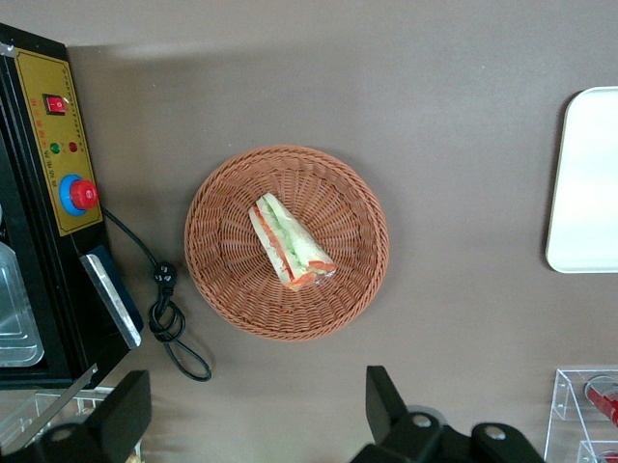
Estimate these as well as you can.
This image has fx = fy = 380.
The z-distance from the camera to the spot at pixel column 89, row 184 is 52.0 centimetres.
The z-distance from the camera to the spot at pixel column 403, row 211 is 56.5 centimetres.
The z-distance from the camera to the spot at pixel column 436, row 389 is 64.3 centimetres.
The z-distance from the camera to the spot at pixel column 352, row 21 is 50.0 centimetres.
